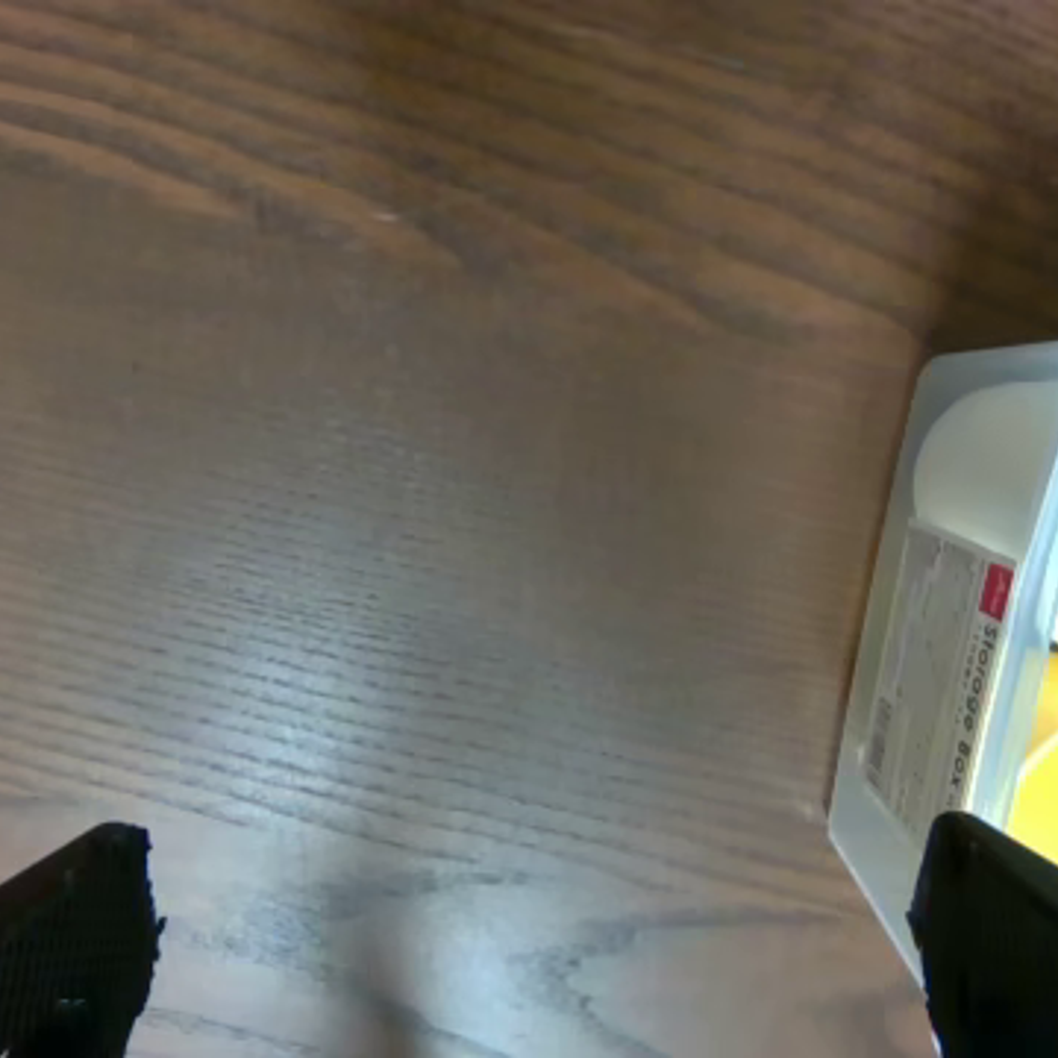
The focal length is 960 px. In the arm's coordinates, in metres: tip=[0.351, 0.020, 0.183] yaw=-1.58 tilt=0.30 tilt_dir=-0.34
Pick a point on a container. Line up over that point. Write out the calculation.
Container: pixel (968, 695)
Going straight down, the gripper lands at: (447, 531)
Error right in the image ≈ 0.120 m
Error up in the image ≈ -0.026 m
Image right, in the arm's axes = (cos(yaw), sin(yaw)) = (cos(-1.58), sin(-1.58)) = (-0.009, -1.000)
Image up, in the arm's axes = (-sin(yaw), cos(yaw)) = (1.000, -0.009)
Move = error right × image right + error up × image up = 0.120 × (-0.009, -1.000) + (-0.026) × (1.000, -0.009) = (-0.027, -0.120) m
Target = tip + move = (0.351, 0.020) + (-0.027, -0.120) = (0.324, -0.100) m
Length of the move = √((-0.027)² + (-0.120)²) = 0.123 m
Lined up before the move (within 0.02 m)? 0.123 ≥ 0.02, so no
